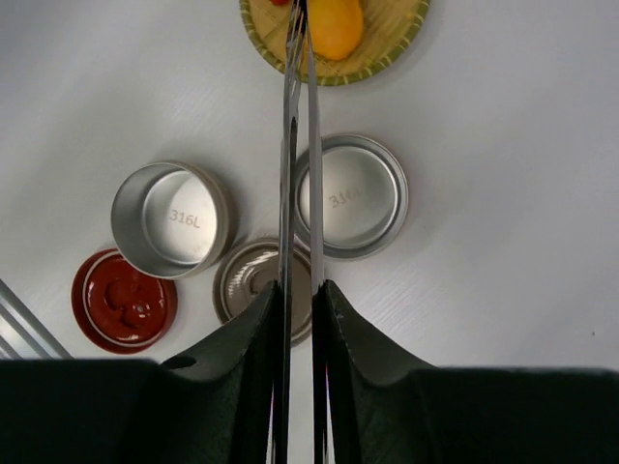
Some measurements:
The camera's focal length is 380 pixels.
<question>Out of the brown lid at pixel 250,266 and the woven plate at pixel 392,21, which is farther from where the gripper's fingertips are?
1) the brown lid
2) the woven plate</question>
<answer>2</answer>
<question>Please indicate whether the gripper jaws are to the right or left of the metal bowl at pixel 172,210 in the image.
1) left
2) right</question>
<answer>2</answer>
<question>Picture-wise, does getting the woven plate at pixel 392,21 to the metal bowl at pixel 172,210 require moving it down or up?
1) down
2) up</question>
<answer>1</answer>
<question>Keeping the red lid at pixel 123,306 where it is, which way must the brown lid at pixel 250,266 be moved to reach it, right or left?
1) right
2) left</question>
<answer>2</answer>
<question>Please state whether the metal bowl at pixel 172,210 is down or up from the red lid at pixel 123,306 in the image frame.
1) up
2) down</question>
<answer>1</answer>
